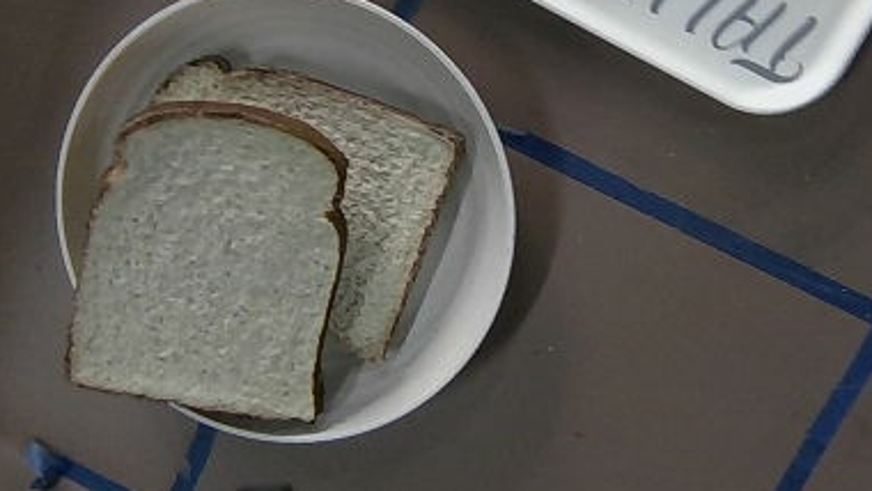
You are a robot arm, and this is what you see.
How wide is the bread @ x=216, y=239 where the fingers would close on it? Give it in mm. No need to be exact. Leave out the unit.
102

